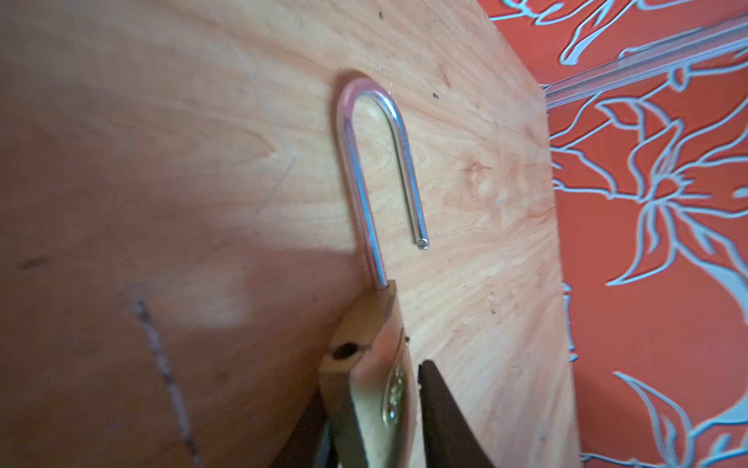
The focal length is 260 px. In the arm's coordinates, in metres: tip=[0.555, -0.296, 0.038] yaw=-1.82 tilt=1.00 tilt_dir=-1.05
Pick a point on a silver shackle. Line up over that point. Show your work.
Silver shackle: at (362, 86)
Where the gripper would land: (348, 366)
Error right in the image ≈ 0.001 m
Error up in the image ≈ 0.113 m
Image right, in the arm's axes = (cos(yaw), sin(yaw)) = (cos(-1.82), sin(-1.82)) = (-0.247, -0.969)
Image up, in the arm's axes = (-sin(yaw), cos(yaw)) = (0.969, -0.247)
Move = error right · image right + error up · image up = 0.001 · (-0.247, -0.969) + 0.113 · (0.969, -0.247) = (0.109, -0.029) m
Goal = tip + move = (0.555, -0.296) + (0.109, -0.029) = (0.664, -0.325) m
Distance to move = √(0.109² + (-0.029)²) = 0.113 m
Already lined up (within 0.02 m)? 0.113 ≥ 0.02, so no
